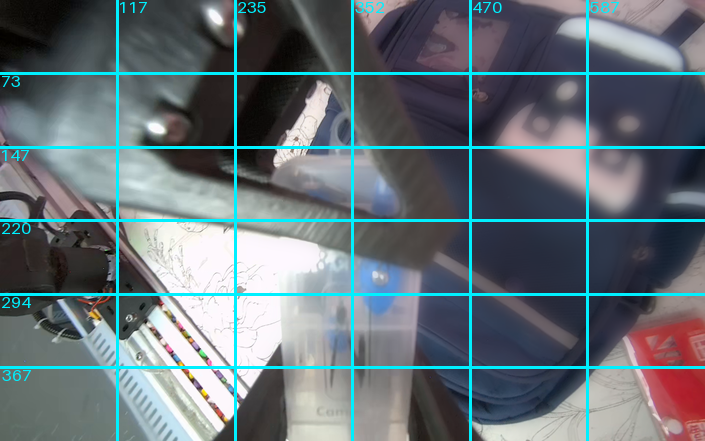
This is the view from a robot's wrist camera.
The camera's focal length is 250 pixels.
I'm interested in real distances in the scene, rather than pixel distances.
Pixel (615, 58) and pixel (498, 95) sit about 11 cm from each other.
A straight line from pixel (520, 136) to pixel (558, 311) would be 14 cm long.
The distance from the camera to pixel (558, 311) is 19 cm.
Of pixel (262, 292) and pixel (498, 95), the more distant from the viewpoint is pixel (262, 292).
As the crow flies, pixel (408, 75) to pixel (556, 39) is 15 cm.
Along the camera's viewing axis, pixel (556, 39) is 25 cm out.
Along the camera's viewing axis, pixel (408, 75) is 28 cm out.
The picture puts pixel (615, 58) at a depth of 24 cm.
